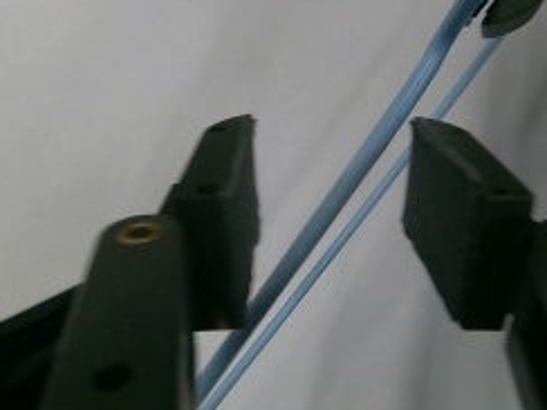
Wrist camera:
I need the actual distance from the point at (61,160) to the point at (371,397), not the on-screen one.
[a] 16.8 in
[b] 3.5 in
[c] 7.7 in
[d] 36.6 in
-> c
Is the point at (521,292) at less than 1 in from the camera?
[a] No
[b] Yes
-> a
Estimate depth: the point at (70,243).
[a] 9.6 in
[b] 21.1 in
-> a
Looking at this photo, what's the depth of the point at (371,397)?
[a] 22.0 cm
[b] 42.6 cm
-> a
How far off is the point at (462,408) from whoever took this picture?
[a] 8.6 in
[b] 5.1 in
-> a
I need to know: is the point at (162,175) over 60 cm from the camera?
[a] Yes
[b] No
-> b
